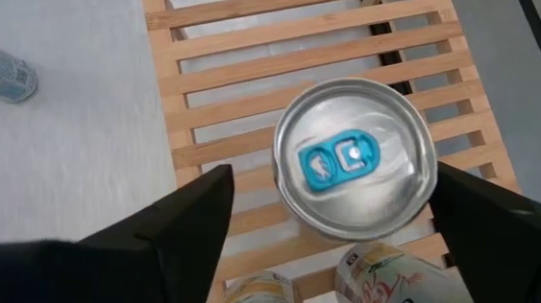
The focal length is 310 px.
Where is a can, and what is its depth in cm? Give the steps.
Pixel: (355, 159)
Edges: (273, 160), (435, 160)
Size in pixels = 435 - 273 = 162 px
True size ≈ 4.8 cm
Depth = focal length · true size / size in pixels = 310 · 4.8 / 162 = 9.2 cm
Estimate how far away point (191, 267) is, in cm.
7.4
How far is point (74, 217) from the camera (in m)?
0.362
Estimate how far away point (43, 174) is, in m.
0.366
